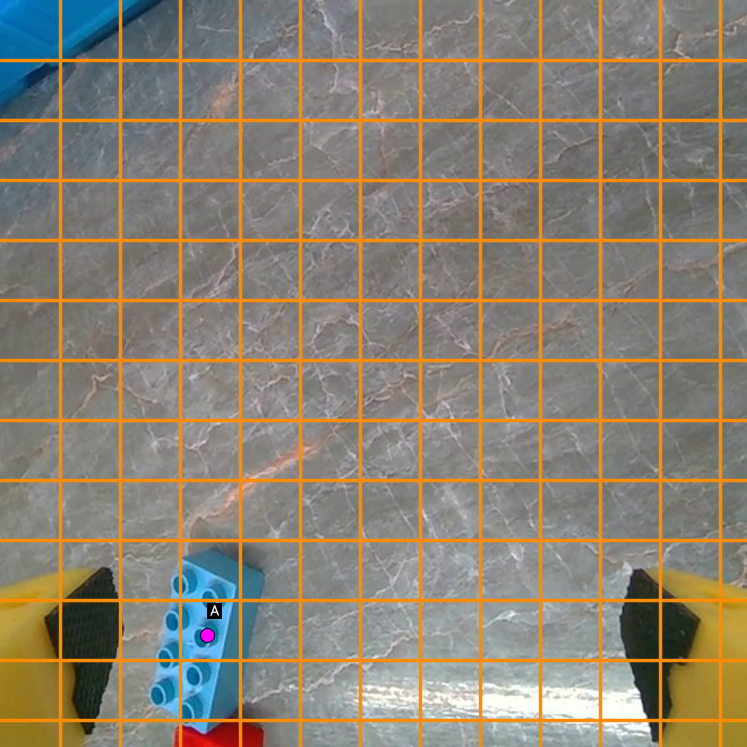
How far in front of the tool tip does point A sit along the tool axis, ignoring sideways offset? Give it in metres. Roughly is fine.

~0.10 m

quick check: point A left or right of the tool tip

left

